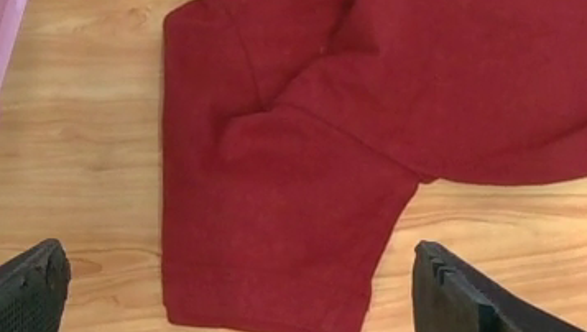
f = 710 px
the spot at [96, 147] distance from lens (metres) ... 0.38
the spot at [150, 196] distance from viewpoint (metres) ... 0.38
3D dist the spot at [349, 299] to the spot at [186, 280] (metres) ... 0.09
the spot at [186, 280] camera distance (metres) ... 0.36
